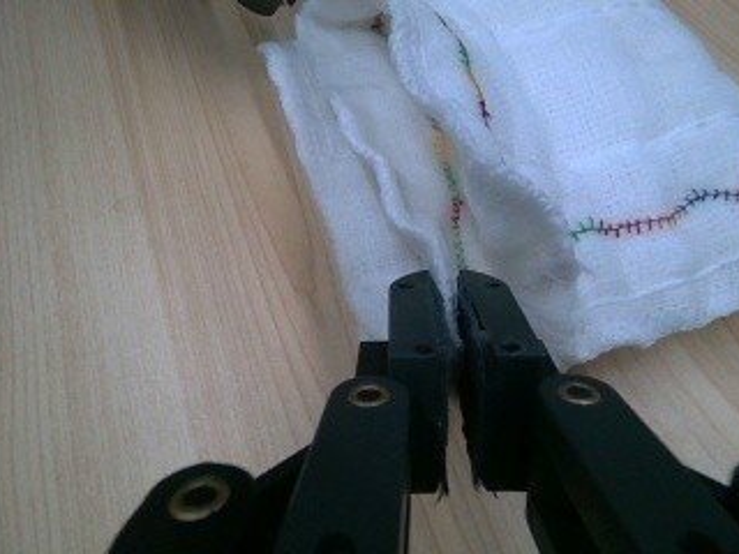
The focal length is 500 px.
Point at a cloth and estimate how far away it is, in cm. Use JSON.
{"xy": [539, 146], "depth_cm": 12.6}
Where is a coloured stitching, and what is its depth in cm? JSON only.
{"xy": [640, 225], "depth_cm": 12.9}
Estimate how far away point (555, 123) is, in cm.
13.6
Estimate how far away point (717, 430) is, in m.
0.129
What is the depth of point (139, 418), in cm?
12.5
